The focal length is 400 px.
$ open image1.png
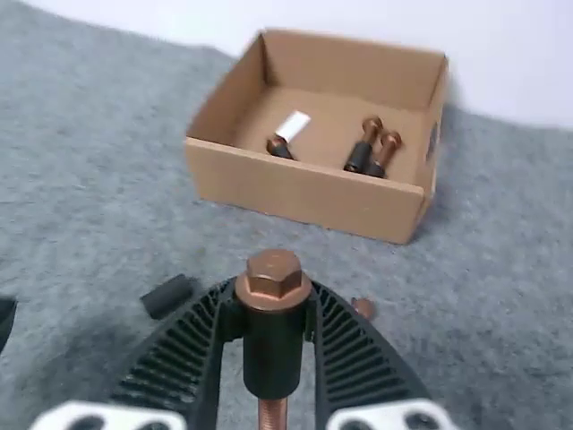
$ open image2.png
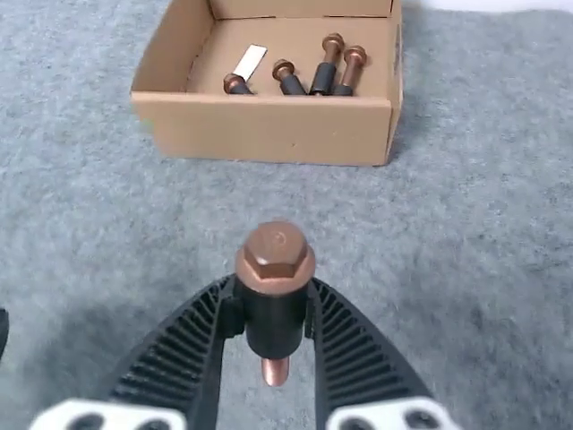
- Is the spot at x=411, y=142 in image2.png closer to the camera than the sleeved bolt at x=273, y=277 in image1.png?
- nope
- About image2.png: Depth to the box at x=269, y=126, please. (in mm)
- about 288 mm
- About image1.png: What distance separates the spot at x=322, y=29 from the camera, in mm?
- about 439 mm
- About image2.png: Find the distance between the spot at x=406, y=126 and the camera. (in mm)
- about 331 mm
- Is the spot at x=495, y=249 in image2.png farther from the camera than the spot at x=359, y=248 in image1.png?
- nope
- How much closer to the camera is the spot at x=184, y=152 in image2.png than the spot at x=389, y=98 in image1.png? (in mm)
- 97 mm
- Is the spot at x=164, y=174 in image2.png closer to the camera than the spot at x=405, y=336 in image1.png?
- nope
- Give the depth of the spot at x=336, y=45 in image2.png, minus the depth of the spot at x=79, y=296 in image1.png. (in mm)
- 62 mm
